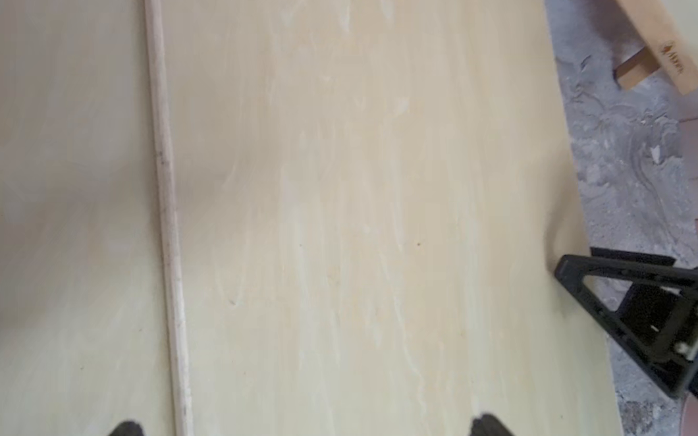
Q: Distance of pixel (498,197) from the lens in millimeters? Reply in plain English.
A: Along the camera's viewing axis, pixel (498,197) is 255 millimetres out.
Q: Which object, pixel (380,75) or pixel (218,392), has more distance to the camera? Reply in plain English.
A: Of the pair pixel (380,75) and pixel (218,392), the one farther out is pixel (380,75).
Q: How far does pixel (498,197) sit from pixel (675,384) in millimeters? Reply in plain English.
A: Pixel (675,384) and pixel (498,197) are 132 millimetres apart.
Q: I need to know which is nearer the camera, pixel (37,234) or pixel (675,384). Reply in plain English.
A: For pixel (37,234) versus pixel (675,384), closer to the camera is pixel (37,234).
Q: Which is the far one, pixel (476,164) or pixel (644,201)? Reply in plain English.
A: For pixel (476,164) versus pixel (644,201), the deeper object is pixel (644,201).
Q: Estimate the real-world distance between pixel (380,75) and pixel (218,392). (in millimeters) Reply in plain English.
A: As the crow flies, pixel (380,75) to pixel (218,392) is 144 millimetres.
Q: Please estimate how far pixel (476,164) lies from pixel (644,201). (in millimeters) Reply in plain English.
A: The Euclidean distance from pixel (476,164) to pixel (644,201) measures 305 millimetres.
